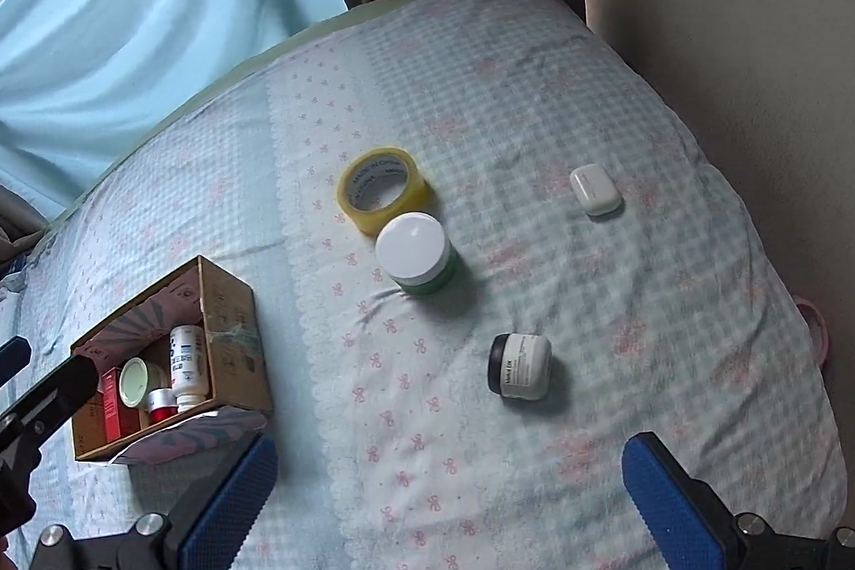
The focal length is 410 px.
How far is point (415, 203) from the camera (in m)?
0.423
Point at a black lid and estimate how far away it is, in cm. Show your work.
Pixel: (500, 340)
Edge pixels: (492, 391), (501, 333)
Size in pixels = √((501 - 492)² + (391 - 333)²) = 59 px
Physical size ≈ 4.8 cm
Distance from the camera = focal length · physical size / size in pixels = 410 · 4.8 / 59 = 33.4 cm
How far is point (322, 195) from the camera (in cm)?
48.0
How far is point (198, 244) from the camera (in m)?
0.512
